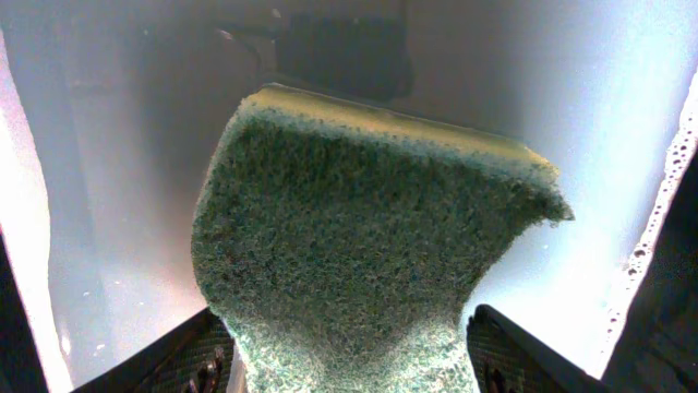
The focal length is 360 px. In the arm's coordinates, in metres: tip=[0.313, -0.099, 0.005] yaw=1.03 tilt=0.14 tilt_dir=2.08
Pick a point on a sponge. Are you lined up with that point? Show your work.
Sponge: at (371, 252)
Spot straight below the gripper: (348, 323)
Error right in the picture ≈ 0.004 m
Error up in the picture ≈ 0.028 m
Picture right, in the arm's axes = (cos(yaw), sin(yaw)) = (cos(1.03), sin(1.03)) = (0.515, 0.857)
Picture up, in the arm's axes = (-sin(yaw), cos(yaw)) = (-0.857, 0.515)
Move = error right * picture right + error up * picture up = 0.004 * (0.515, 0.857) + 0.028 * (-0.857, 0.515) = (-0.022, 0.018) m
Target = tip + move = (0.313, -0.099) + (-0.022, 0.018) = (0.291, -0.081) m
Distance to move = sqrt((-0.022)^2 + 0.018^2) = 0.028 m
Lined up (within 0.02 m)? 0.028 >= 0.02, so no
